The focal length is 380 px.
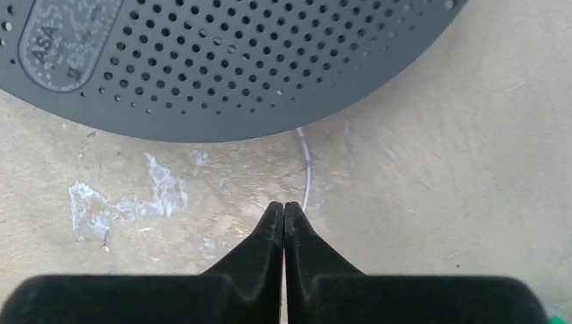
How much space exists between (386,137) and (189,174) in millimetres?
102

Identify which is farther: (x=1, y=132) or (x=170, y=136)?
(x=1, y=132)

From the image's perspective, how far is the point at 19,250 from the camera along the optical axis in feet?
0.600

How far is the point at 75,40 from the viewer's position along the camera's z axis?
103 millimetres

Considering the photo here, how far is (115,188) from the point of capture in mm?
182

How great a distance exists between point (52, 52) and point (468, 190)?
0.203m

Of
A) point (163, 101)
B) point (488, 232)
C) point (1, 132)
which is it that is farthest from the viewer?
point (488, 232)

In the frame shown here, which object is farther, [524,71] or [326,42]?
[524,71]

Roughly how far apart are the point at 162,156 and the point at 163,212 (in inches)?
1.13

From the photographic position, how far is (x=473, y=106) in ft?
0.651

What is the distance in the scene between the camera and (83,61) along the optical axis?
105mm

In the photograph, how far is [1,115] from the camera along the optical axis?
0.549 feet

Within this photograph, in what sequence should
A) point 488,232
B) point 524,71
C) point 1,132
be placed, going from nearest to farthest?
point 1,132 → point 524,71 → point 488,232

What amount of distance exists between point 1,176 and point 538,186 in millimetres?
282

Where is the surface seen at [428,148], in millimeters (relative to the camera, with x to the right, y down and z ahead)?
(76, -7, 201)

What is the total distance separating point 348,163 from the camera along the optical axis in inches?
7.73

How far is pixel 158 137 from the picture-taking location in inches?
4.46

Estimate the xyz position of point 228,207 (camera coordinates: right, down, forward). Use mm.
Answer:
(-30, 23, 193)

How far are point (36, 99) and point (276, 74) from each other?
2.68 inches

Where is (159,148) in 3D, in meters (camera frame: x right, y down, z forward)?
(-0.060, -0.007, 0.181)

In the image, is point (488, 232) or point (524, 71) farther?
point (488, 232)

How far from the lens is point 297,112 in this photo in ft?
0.386

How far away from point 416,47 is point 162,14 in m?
0.076
